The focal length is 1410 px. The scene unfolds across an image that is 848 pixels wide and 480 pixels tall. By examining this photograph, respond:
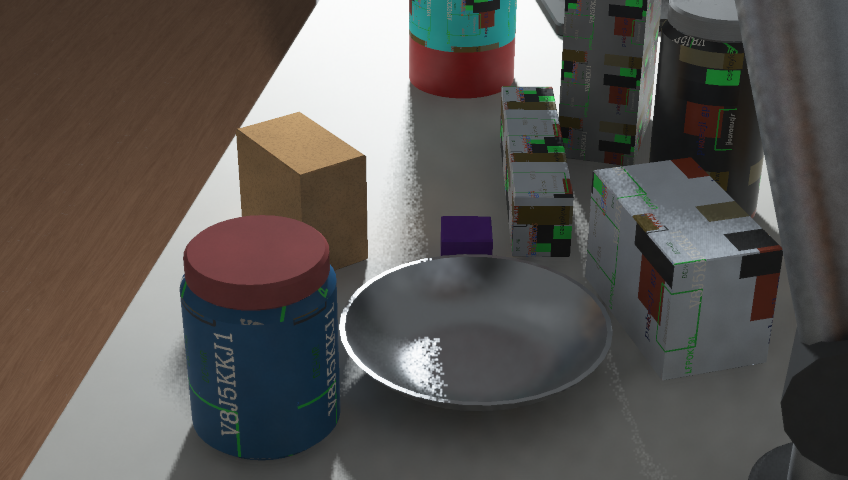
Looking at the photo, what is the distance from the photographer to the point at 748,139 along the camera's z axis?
915 mm

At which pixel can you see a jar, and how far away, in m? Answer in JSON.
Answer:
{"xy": [261, 336], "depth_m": 0.695}

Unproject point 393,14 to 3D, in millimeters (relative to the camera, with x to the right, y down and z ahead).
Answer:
(-28, -209, 1305)

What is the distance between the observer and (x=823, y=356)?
59.9 cm

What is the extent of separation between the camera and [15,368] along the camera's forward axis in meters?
2.21

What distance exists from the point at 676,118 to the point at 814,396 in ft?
1.12

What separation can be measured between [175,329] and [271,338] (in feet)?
0.55

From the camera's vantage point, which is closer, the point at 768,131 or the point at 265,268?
the point at 768,131

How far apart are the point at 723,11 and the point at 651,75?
7.28 inches

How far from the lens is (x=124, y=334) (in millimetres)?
844

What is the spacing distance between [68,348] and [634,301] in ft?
5.23

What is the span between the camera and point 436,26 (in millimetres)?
1117

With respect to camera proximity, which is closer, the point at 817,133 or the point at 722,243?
the point at 817,133

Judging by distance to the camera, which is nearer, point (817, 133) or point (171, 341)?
point (817, 133)

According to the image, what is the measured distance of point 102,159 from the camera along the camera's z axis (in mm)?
2836

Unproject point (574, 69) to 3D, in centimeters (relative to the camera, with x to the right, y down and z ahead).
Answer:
(10.8, -12.3, 101.3)

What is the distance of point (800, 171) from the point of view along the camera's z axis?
0.57 meters

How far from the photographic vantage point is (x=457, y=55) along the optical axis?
1.12 meters
